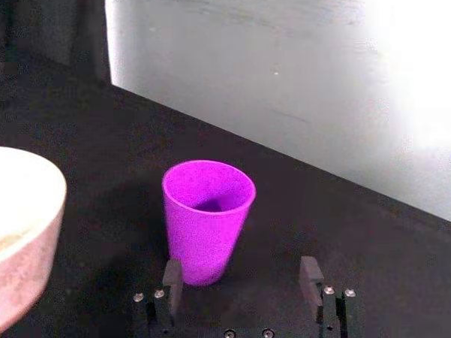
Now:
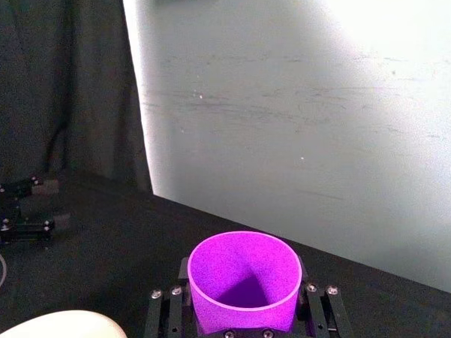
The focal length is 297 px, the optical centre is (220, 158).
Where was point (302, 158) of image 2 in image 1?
[276, 73]
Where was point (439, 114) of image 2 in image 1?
[424, 40]
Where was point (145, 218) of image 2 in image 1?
[102, 103]
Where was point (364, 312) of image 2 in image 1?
[319, 205]
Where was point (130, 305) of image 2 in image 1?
[78, 175]
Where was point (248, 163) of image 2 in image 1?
[220, 74]
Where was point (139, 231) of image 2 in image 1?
[93, 114]
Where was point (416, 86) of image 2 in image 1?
[411, 5]
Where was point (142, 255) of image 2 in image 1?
[96, 134]
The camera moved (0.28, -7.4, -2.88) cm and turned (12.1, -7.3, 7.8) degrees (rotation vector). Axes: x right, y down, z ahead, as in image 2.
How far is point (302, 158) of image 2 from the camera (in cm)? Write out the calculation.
Match in image 1: (276, 73)
Lens distortion: small
Corrected for the turn = (276, 73) rotated by (-12.1, 7.3, -7.8) degrees = (305, 127)
Parallax in y = 127 - 158 = -31 px
Pixels from centre = 127 - 158 = -31 px
Depth = (focal length * move down - pixels from centre * move ahead) / parallax = (297 * (-7.4) - (-31) * (-2.88)) / (-31) = (-2197.8 - 89.28) / (-31) = -2287.08 / (-31) = 73.8 cm
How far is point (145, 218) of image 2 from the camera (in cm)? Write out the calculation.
Match in image 1: (102, 103)
Lens distortion: small
Corrected for the turn = (102, 103) rotated by (-12.1, 7.3, -7.8) degrees = (143, 180)
Parallax in y = 180 - 218 = -38 px
Pixels from centre = 180 - 158 = 22 px
Depth = (focal length * move down - pixels from centre * move ahead) / parallax = (297 * (-7.4) - 22 * (-2.88)) / (-38) = (-2197.8 - (-63.36)) / (-38) = -2134.44 / (-38) = 56.2 cm
